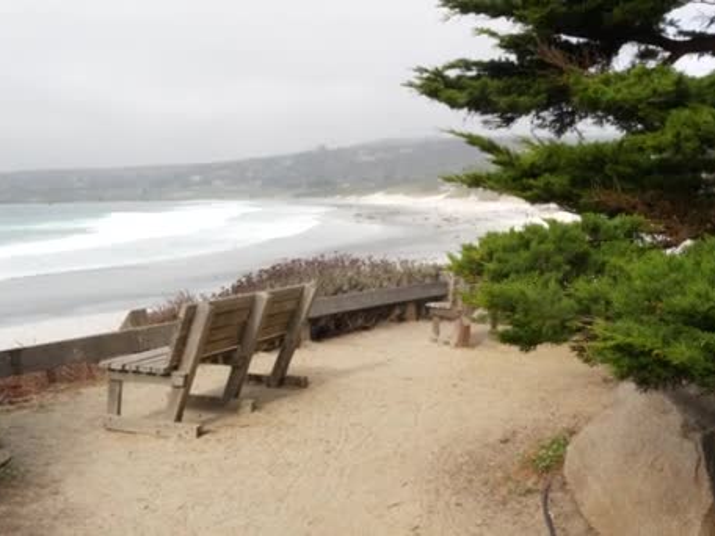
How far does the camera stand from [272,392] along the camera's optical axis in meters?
8.08

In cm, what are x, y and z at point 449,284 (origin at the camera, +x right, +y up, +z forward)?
(129, -23, 1235)

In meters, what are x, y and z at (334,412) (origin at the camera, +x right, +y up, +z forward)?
(-0.19, -1.20, 7.21)

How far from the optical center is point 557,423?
21.3 ft

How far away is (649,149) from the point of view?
14.1 ft

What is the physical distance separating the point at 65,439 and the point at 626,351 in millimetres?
4823

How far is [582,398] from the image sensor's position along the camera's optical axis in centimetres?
726

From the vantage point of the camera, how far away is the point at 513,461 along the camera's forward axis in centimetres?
569

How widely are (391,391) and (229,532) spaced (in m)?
3.40

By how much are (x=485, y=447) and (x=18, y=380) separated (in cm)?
501

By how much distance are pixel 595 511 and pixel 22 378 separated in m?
6.20

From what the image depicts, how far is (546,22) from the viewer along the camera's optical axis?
18.6 feet

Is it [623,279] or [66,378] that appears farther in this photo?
[66,378]

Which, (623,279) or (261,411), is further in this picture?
(261,411)

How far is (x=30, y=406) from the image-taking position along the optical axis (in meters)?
7.73

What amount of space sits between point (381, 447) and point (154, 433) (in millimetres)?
1768

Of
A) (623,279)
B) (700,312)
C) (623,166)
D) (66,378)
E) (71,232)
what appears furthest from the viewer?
(71,232)

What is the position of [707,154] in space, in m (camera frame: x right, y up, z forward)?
(1.70, 0.55, 4.29)

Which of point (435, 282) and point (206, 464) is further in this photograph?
point (435, 282)

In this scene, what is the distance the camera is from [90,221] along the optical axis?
63.2m

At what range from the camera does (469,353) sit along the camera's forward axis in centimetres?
975

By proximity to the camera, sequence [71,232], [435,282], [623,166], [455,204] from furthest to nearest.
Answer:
[455,204] → [71,232] → [435,282] → [623,166]

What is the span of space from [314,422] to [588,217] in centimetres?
321
